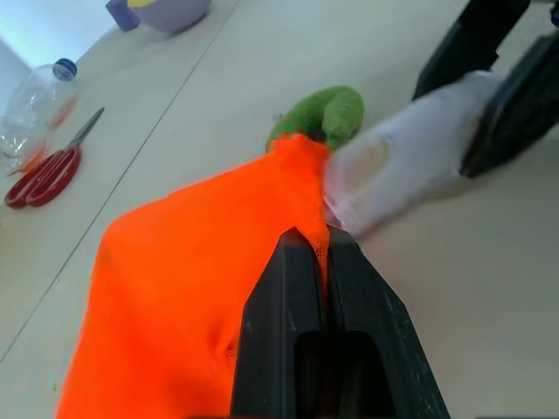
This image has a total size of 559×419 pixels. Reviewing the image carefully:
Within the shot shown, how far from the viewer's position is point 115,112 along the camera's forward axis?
424 mm

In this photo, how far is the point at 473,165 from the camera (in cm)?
14.8

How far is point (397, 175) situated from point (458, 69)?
2.83 inches

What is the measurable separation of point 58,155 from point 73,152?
0.068 ft

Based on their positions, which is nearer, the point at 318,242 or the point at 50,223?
the point at 318,242

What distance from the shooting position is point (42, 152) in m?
0.44

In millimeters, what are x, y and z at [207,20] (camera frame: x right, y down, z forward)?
(-104, -285, 504)

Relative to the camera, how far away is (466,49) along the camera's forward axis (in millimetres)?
162

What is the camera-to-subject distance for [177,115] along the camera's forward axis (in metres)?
0.34

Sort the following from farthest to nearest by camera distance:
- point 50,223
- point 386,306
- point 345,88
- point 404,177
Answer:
point 50,223 > point 345,88 > point 404,177 > point 386,306

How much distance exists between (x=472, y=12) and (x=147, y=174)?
254 millimetres

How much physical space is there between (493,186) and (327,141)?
9.0cm

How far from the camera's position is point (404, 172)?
0.465ft

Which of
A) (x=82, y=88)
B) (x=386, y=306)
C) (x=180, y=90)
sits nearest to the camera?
(x=386, y=306)

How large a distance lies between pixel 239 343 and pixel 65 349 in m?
0.20

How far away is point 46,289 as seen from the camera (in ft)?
0.83

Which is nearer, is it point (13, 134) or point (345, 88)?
point (345, 88)

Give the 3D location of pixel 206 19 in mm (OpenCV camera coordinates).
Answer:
(-106, -290, 509)

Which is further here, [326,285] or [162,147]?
[162,147]

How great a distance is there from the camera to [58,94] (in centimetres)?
51.6

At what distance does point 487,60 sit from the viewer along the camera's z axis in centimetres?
16.4

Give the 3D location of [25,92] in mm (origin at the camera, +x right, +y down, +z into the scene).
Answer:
(-330, -160, 447)
